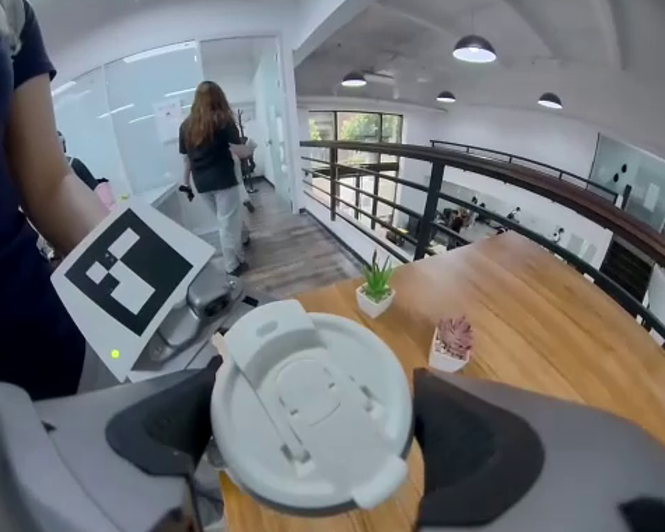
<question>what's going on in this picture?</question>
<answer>a gripper is holding a lidded cup near a table with two little potted plants, while a person with long hair stands further back in an office-like space.</answer>
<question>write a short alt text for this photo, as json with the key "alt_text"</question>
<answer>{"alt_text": "a gripper holding a cup with a white lid beside a wooden table with two small potted plants"}</answer>
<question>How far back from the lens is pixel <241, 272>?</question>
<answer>70.8 inches</answer>
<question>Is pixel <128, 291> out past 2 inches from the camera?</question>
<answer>Yes</answer>
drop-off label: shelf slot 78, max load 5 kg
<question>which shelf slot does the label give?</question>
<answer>the label gives shelf slot 78.</answer>
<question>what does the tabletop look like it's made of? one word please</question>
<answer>wood</answer>
